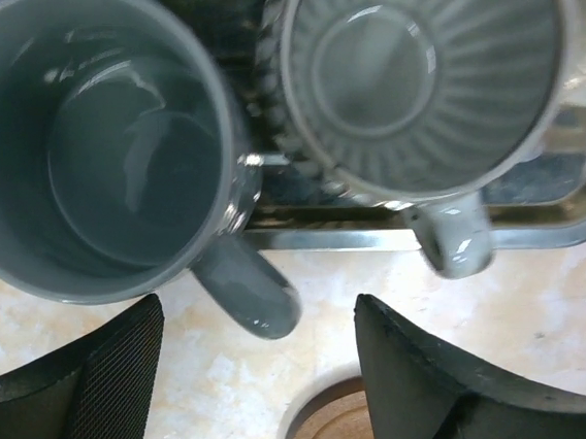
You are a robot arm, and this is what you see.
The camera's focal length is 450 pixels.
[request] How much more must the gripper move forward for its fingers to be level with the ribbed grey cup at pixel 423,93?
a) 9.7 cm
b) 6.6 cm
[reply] a)
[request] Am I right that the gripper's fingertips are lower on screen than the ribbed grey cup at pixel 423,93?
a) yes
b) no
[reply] a)
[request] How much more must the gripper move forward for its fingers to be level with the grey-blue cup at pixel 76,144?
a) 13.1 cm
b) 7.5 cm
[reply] b)
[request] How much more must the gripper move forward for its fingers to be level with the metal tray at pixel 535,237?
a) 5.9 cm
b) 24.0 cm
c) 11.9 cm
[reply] a)
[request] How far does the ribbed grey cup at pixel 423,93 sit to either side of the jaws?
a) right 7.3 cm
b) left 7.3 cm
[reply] a)
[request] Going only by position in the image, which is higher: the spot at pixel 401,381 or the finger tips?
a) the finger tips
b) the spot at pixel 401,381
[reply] a)
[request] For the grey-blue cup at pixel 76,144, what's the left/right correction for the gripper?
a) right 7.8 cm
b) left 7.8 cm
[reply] b)
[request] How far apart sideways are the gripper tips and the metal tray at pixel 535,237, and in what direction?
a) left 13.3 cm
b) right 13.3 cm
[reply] b)
